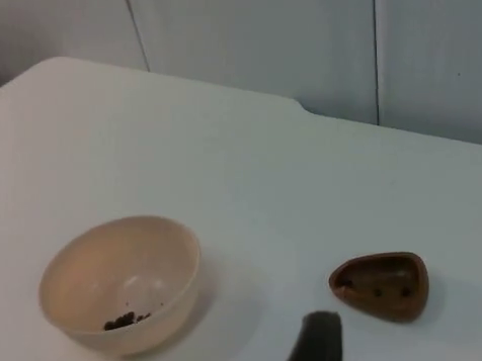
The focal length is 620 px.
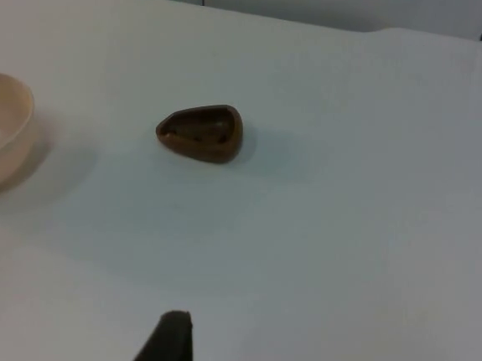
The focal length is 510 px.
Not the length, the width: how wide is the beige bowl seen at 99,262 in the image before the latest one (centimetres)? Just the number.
14.4
